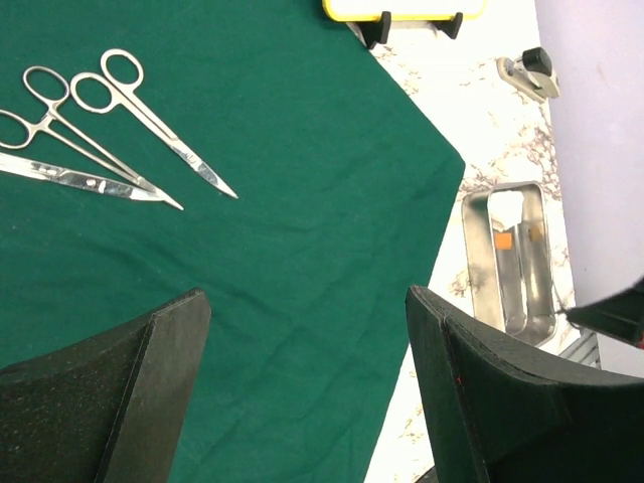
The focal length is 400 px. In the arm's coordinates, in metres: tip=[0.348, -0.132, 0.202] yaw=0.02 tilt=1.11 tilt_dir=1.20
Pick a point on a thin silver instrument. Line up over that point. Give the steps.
Thin silver instrument: at (122, 93)
Going straight down, the gripper lands at: (167, 293)
Gap right in the picture ≈ -0.038 m
Gap up in the picture ≈ 0.144 m
Picture right, in the arm's axes = (cos(yaw), sin(yaw)) = (cos(0.02), sin(0.02)) = (1.000, 0.020)
Picture up, in the arm's axes = (-sin(yaw), cos(yaw)) = (-0.020, 1.000)
Move = gap right · picture right + gap up · picture up = -0.038 · (1.000, 0.020) + 0.144 · (-0.020, 1.000) = (-0.041, 0.143) m
New position = tip + move = (0.348, -0.132) + (-0.041, 0.143) = (0.307, 0.011) m
Distance to move = √((-0.041)² + 0.143²) = 0.149 m
Lined up to begin with (within 0.02 m)? 0.149 ≥ 0.02, so no
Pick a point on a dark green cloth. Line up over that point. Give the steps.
Dark green cloth: at (343, 175)
Going straight down, the gripper lands at: (167, 293)
Gap right in the picture ≈ 0.170 m
Gap up in the picture ≈ 0.118 m
Picture right, in the arm's axes = (cos(yaw), sin(yaw)) = (cos(0.02), sin(0.02)) = (1.000, 0.020)
Picture up, in the arm's axes = (-sin(yaw), cos(yaw)) = (-0.020, 1.000)
Move = gap right · picture right + gap up · picture up = 0.170 · (1.000, 0.020) + 0.118 · (-0.020, 1.000) = (0.168, 0.121) m
New position = tip + move = (0.348, -0.132) + (0.168, 0.121) = (0.516, -0.011) m
Distance to move = √(0.168² + 0.121²) = 0.207 m
Lined up to begin with (within 0.02 m)? 0.207 ≥ 0.02, so no
